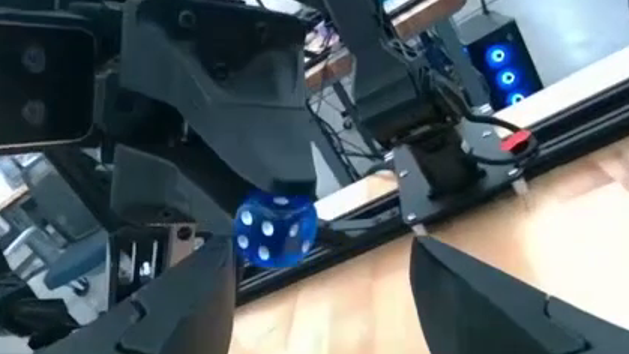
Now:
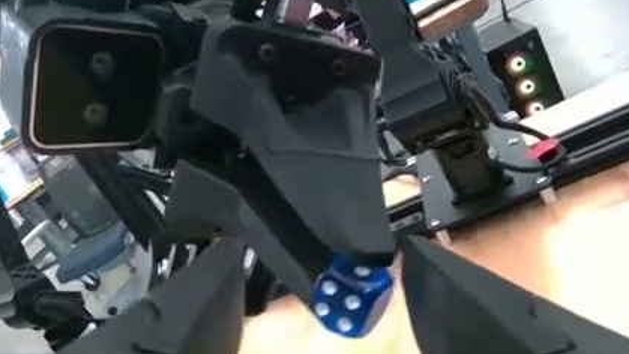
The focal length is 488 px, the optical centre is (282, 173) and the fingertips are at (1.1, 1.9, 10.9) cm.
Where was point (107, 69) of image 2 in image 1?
[40, 66]
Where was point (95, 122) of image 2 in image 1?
[34, 120]
